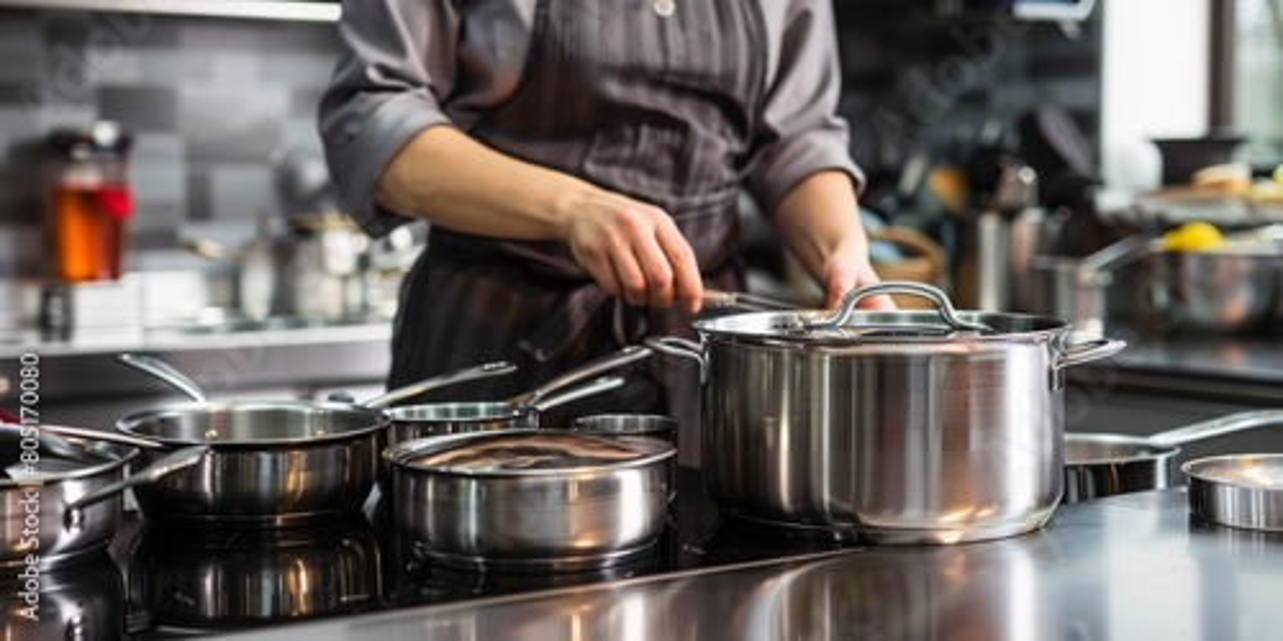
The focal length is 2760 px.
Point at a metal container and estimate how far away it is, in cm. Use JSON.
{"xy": [883, 416], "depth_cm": 176.3}
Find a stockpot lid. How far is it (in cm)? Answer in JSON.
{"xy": [883, 321], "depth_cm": 194.8}
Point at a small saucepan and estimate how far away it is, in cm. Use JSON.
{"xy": [265, 452], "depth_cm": 179.9}
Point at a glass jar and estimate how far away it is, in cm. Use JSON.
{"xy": [88, 201], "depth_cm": 389.5}
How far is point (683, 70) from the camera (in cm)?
240.6
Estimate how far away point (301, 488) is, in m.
1.814
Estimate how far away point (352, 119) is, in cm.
227.2
